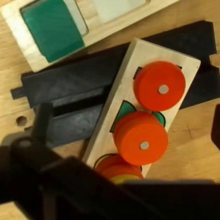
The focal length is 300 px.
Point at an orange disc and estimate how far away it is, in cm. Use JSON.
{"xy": [141, 138], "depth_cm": 21.2}
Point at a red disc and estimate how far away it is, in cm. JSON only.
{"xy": [157, 82], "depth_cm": 20.9}
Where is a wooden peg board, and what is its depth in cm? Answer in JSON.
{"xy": [150, 52], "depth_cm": 21.4}
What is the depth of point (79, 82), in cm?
23.1
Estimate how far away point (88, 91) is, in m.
0.233
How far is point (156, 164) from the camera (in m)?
0.275
